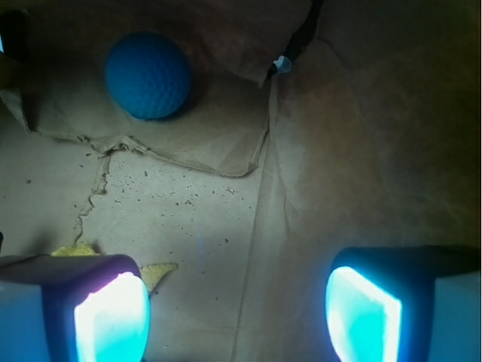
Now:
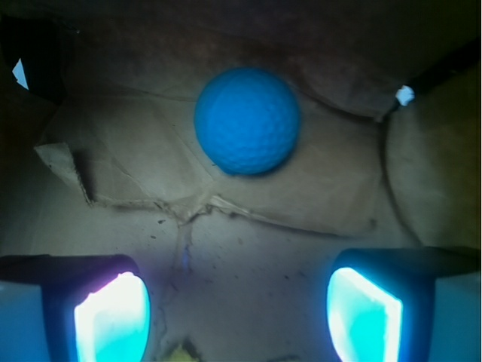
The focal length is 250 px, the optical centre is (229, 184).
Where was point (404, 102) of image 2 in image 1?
[279, 71]
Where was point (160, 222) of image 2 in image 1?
[87, 155]
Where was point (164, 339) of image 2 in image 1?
[80, 240]
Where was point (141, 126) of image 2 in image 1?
[79, 79]
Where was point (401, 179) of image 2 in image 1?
[276, 134]
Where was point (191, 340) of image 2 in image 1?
[98, 243]
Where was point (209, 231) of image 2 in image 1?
[122, 163]
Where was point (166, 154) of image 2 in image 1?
[95, 103]
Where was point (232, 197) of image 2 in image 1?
[141, 139]
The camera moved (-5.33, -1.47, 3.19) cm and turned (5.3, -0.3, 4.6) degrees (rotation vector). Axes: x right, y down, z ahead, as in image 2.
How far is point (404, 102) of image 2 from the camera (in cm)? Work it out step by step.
In image 1: (279, 71)
Lens distortion: too large to triangulate
Depth by eye ≈ 10.5 cm
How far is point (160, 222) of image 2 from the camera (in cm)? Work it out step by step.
In image 1: (87, 155)
Lens distortion: small
With the camera's turn undone = (87, 155) rotated by (-5.3, 0.3, -4.6) degrees = (88, 190)
Disparity in x = 88 - 160 = -72 px
Pixels from centre = 88 - 229 = -141 px
Depth = (focal length * move right - pixels from centre * move ahead) / disparity = (250 * (-5.33) - (-141) * 3.19) / (-72) = (-1332.5 - (-449.79)) / (-72) = -882.71 / (-72) = 12.3 cm
